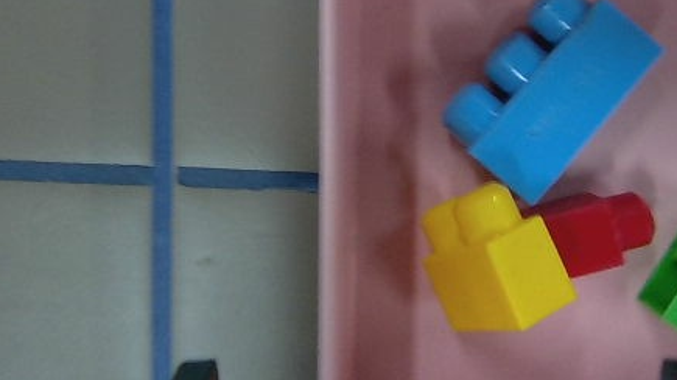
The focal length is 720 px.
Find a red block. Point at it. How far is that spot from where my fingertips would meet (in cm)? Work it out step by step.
Where the fingertips would meet: at (444, 371), depth ~ 16.0 cm
Red block: at (593, 229), depth ~ 32.7 cm
Forward = object depth - fingertip depth = 32.7 - 16.0 = 16.7 cm
Right of the fingertips ~ 8.1 cm
Down from the fingertips ~ -0.4 cm
Distance = sqrt(forward**2 + right**2 + down**2) = sqrt(16.7**2 + 8.1**2 + (-0.4)**2) = 18.6 cm
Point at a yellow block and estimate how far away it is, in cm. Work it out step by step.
Location: (497, 273)
Edges: (461, 196), (523, 329)
Size in pixels = sqrt((523 - 461)**2 + (329 - 196)**2) = 147 px
Physical size ~ 6.0 cm
Depth = focal length * physical size / size in pixels = 720 * 6.0 / 147 = 29.4 cm
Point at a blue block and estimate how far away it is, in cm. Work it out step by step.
Location: (565, 89)
Edges: (484, 164), (615, 10)
Size in pixels = sqrt((615 - 484)**2 + (164 - 10)**2) = 202 px
Physical size ~ 9.2 cm
Depth = focal length * physical size / size in pixels = 720 * 9.2 / 202 = 32.8 cm
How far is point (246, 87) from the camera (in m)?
0.360
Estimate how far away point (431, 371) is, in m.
0.365
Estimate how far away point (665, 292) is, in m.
0.353
